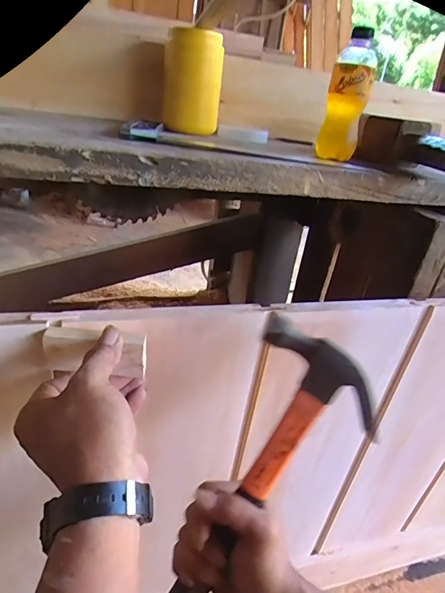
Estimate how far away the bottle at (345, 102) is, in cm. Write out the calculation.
Edge pixels: (365, 26), (332, 160)
Actual size ~ 19.7 cm
Size in pixels = sqrt((365 - 332)**2 + (160 - 26)**2) = 138 px
Focal length ~ 390 px
Distance from the camera = focal length * actual size / size in pixels = 390 * 19.7 / 138 = 55.7 cm
